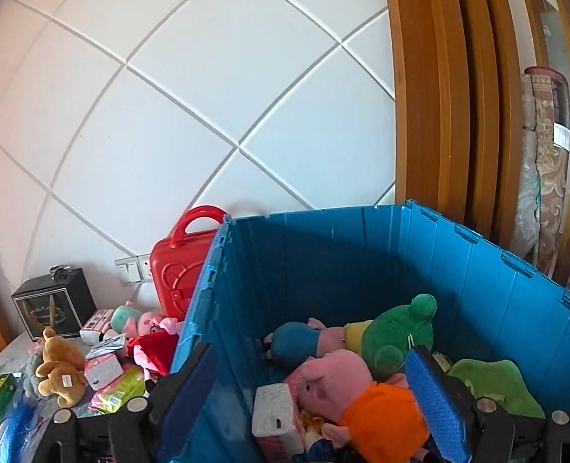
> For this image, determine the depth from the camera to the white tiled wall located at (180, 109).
0.659 m
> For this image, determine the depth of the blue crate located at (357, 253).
0.595 m
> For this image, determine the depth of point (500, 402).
0.239 m
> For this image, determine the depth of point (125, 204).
0.699 m
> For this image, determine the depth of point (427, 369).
0.085 m
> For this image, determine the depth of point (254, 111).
0.695 m
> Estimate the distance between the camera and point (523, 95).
0.670 m
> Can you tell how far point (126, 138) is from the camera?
0.651 m
